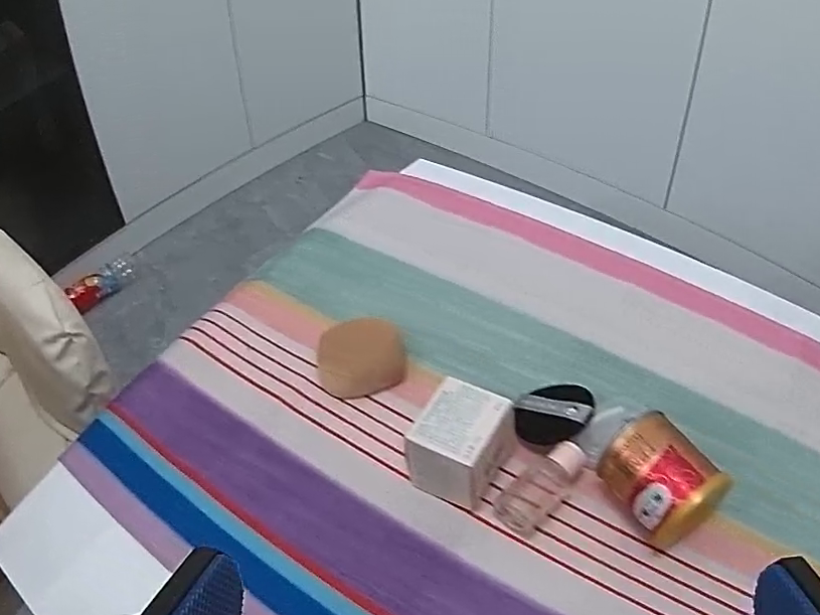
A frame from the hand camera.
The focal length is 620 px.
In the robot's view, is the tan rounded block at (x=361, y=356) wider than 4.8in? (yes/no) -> no
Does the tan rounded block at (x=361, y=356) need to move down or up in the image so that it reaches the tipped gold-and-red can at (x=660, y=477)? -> down
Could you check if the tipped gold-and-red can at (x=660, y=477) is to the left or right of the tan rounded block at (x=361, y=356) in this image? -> right
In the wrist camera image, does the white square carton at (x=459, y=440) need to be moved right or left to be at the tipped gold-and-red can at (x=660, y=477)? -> right
